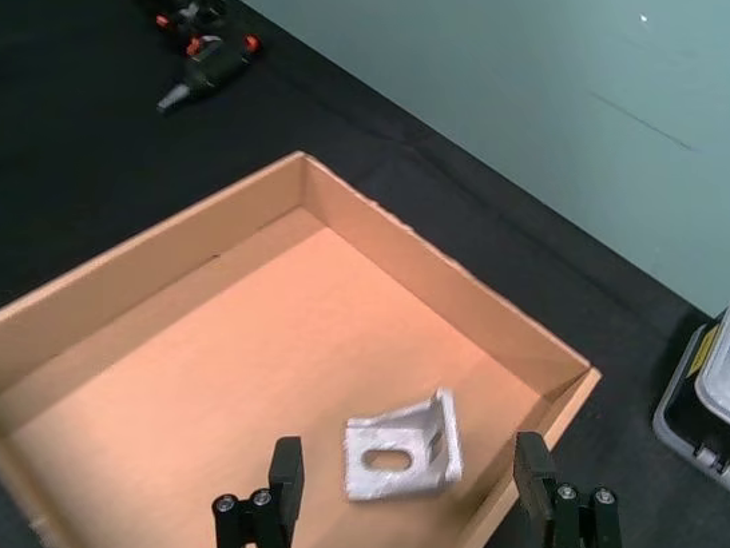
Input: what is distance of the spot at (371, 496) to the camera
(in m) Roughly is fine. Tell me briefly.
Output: Looks like 0.22 metres.
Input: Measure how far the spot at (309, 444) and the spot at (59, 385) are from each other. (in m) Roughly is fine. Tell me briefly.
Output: roughly 0.12 metres
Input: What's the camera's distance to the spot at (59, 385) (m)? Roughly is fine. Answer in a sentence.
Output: That's 0.24 metres.
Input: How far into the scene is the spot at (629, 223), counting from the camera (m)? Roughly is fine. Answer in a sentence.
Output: The depth is 0.61 metres.
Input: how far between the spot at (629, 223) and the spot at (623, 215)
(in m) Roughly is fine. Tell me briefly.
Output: Approximately 0.01 metres.
